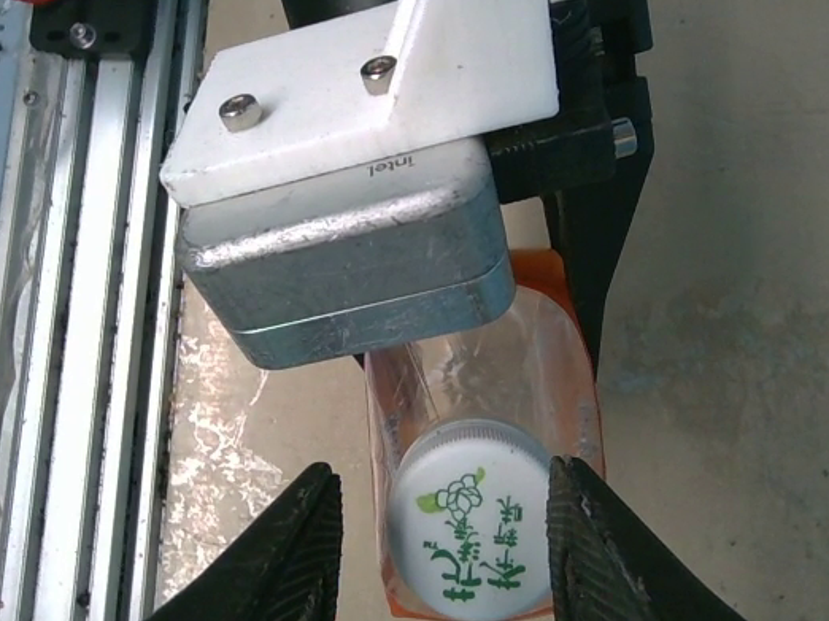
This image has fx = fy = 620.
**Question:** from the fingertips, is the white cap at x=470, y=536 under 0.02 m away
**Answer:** Yes.

